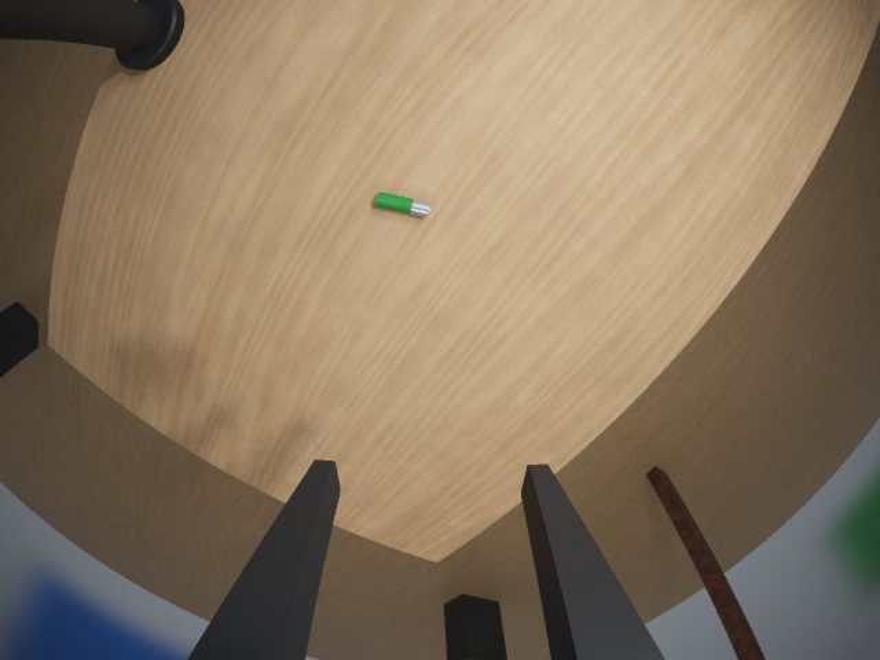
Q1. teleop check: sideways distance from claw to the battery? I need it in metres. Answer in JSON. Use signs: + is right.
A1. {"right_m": -0.029}

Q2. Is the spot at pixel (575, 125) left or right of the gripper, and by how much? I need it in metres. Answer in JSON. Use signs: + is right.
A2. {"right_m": 0.137}

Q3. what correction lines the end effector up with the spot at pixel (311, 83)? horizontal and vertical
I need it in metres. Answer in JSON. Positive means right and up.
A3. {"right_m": -0.116, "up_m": 0.187}

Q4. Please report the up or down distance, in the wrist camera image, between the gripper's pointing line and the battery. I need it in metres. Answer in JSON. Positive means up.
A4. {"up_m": 0.063}

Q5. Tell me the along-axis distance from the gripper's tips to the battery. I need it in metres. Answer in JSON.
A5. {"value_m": 0.265}

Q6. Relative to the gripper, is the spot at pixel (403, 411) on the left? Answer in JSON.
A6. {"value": true}

